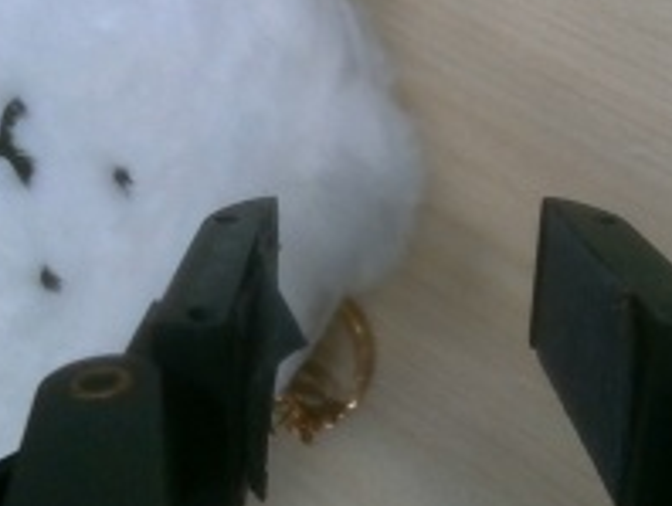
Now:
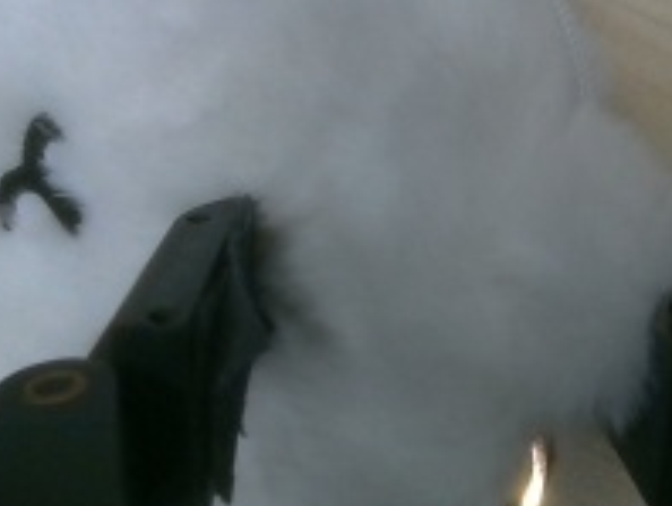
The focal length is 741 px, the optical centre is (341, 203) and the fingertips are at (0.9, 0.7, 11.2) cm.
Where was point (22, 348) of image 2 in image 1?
out of view
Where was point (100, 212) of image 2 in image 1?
[46, 165]
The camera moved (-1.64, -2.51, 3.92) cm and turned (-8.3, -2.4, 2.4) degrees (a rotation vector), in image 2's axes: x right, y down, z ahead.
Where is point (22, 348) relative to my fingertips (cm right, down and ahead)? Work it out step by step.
Same point in image 1: out of view, so can't triangulate
Depth by eye ≈ 10.7 cm
Right of the camera = (x − centre x) × depth / focal length = (22 − 341) × 10.7 / 741 = -4.6 cm
Down from the camera = (y − centre y) × depth / focal length = (348 − 203) × 10.7 / 741 = 2.1 cm
From the fingertips = (right, down, depth) − fingertips = (-4.6, 2.1, 10.7) − (0.9, 0.7, 11.2) = (-5.5, 1.4, -0.5) cm
Would the fingertips close on that exact spot? no
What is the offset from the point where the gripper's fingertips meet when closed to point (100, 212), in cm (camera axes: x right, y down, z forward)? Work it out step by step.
Same point in image 1: (46, 165)
Lens distortion: small
Without the rotation = (46, 165) rotated by (8.3, 2.4, -2.4) degrees = (73, 69)
Shift in y = 69 − 212 = -143 px
Pixels from centre = 69 − 203 = -134 px
Depth = (focal length × move down − pixels from centre × move ahead) / shift = (741 × (-2.51) − (-134) × 3.92) / (-143) = (-1859.91 − (-525.28)) / (-143) = -1334.63 / (-143) = 9.3 cm
Right of the camera = (x − centre x) × depth / focal length = (100 − 341) × 9.3 / 741 = -3.0 cm
Down from the camera = (y − centre y) × depth / focal length = (212 − 203) × 9.3 / 741 = 0.1 cm
From the fingertips = (right, down, depth) − fingertips = (-3.0, 0.1, 9.3) − (0.9, 0.7, 11.2) = (-3.9, -0.6, -1.9) cm
Would the fingertips close on that exact spot? maybe
